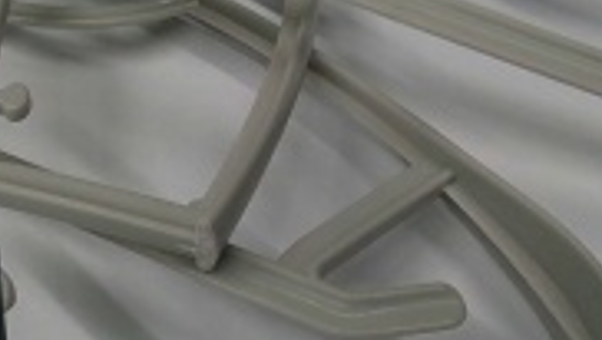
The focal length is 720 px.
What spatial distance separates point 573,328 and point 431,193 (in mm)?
45

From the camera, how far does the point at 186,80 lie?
0.221 meters

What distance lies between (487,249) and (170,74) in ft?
0.363

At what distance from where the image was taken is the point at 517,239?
15.9 cm

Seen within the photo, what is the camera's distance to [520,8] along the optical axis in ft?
0.761

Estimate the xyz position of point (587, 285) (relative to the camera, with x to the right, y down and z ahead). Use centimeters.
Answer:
(5.7, 2.3, 14.4)

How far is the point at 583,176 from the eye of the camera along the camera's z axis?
7.38 inches

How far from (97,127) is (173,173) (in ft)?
0.103

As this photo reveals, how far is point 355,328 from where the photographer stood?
0.143m

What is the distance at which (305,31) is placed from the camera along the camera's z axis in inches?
8.03

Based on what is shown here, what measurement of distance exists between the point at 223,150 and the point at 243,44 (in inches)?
1.53

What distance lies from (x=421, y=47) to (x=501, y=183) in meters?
0.073

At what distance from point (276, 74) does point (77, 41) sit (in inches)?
3.15

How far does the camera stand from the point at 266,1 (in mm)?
241

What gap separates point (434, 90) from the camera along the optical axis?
0.211m

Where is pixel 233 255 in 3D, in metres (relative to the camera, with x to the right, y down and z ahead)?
(-0.014, 0.018, 0.150)

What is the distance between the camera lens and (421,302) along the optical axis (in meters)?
0.145

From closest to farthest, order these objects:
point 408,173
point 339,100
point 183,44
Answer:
point 408,173 < point 339,100 < point 183,44

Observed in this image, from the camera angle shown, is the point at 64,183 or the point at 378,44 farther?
the point at 378,44

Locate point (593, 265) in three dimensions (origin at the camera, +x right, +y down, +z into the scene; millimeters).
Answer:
(58, 19, 143)

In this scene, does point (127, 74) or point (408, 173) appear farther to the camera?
point (127, 74)

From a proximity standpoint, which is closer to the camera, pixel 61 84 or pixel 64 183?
pixel 64 183

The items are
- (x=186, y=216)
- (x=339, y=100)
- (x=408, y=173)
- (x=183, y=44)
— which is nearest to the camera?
(x=186, y=216)
